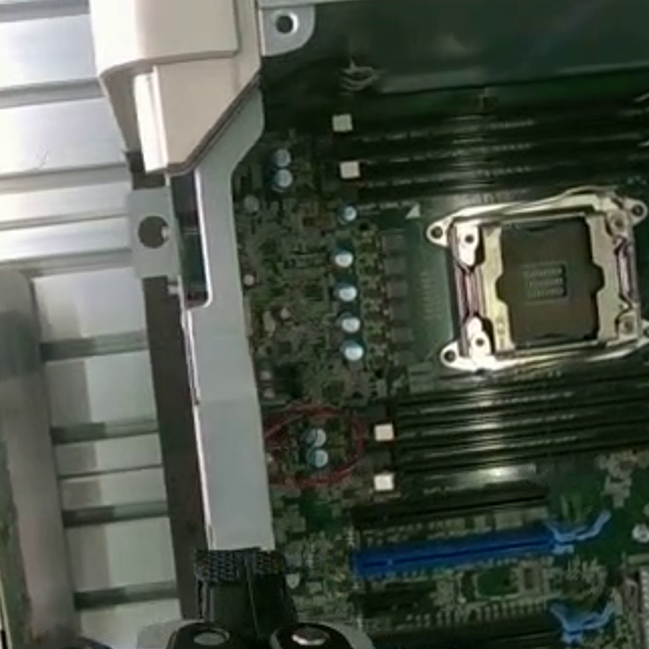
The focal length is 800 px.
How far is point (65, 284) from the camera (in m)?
0.374
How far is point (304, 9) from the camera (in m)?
0.208
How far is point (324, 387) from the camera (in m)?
0.359
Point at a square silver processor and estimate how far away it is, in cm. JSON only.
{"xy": [544, 267], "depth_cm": 35.8}
